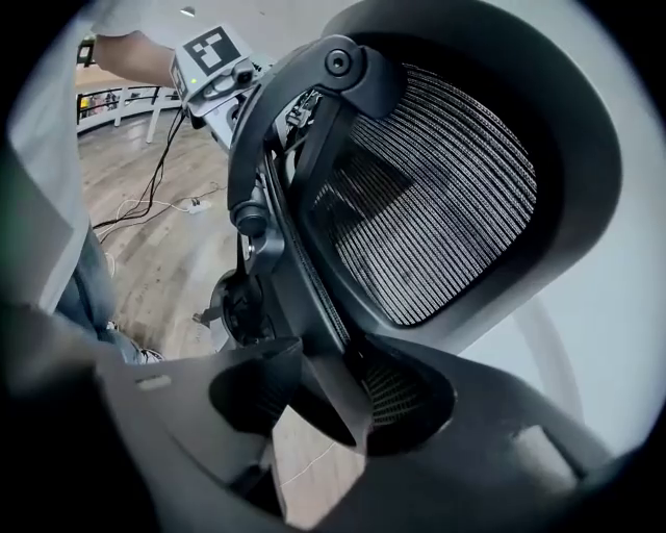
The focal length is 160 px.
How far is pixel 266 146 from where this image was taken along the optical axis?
192 millimetres
